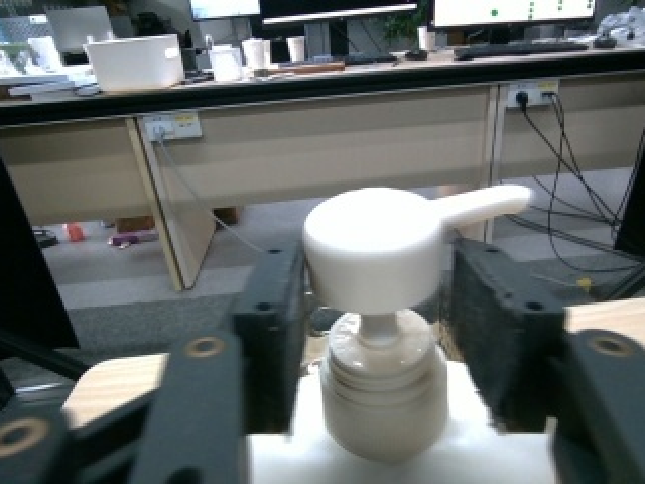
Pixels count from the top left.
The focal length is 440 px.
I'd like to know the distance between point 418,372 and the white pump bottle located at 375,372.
1.0 cm

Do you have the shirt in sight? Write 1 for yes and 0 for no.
0

